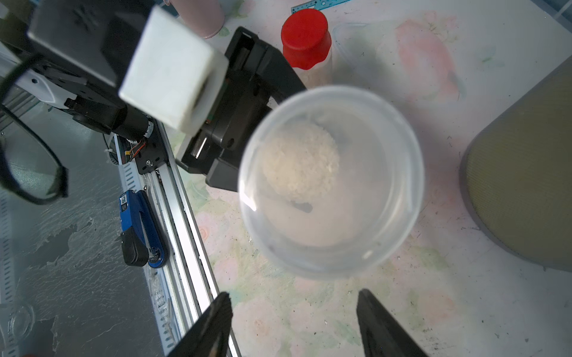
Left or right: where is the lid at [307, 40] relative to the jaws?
I'd say right.
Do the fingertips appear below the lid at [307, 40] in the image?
Yes.
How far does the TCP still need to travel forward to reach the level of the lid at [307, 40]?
Still 262 mm.
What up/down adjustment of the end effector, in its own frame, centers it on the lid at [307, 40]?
Move 130 mm up.
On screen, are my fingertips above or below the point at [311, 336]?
In the image, the fingertips are above the point at [311, 336].
